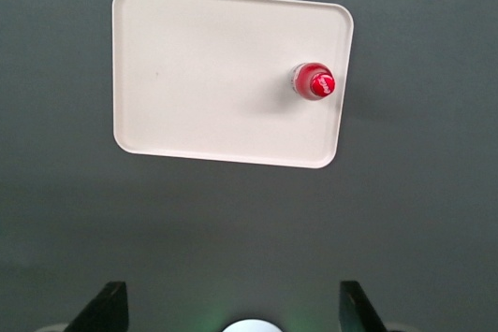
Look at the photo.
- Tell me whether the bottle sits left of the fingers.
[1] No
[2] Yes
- 1
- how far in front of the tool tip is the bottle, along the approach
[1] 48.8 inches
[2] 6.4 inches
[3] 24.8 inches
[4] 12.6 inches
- 4
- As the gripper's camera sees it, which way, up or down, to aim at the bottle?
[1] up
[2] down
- 1
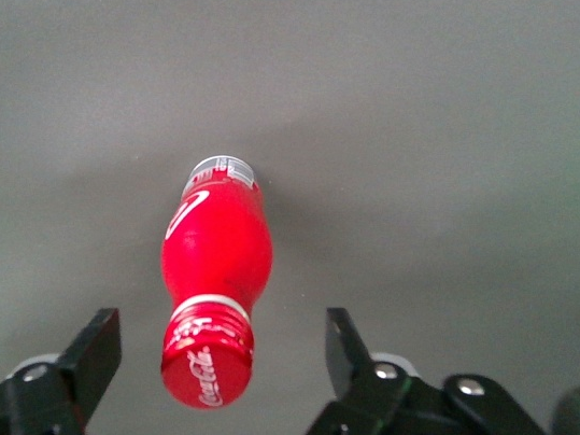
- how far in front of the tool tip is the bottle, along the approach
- 0.7 inches
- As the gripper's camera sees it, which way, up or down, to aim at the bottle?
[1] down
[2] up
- 2
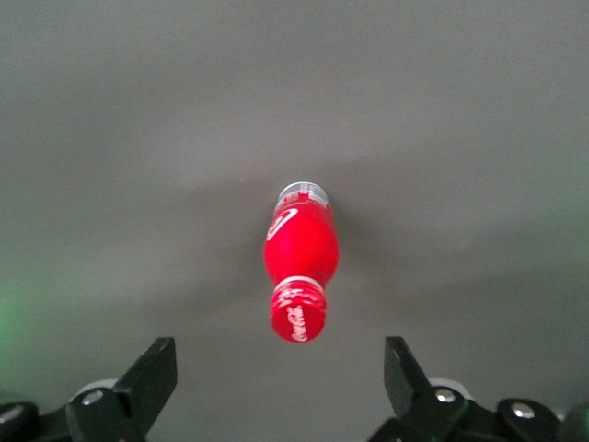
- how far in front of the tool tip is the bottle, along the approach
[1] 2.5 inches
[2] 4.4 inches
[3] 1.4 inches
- 1
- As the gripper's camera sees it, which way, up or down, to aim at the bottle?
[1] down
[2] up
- 2
